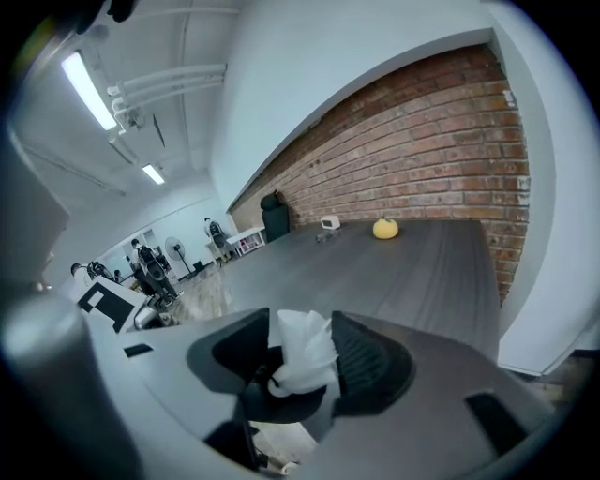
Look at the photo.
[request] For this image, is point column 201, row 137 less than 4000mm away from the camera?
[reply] yes
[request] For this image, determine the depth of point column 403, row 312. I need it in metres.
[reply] About 0.226m.
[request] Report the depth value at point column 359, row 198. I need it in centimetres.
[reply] Its depth is about 77.5cm.
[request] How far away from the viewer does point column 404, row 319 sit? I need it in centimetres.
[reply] 21.4cm from the camera.
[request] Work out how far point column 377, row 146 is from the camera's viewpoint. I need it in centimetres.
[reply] 55.9cm from the camera.
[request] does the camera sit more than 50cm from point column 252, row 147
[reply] yes
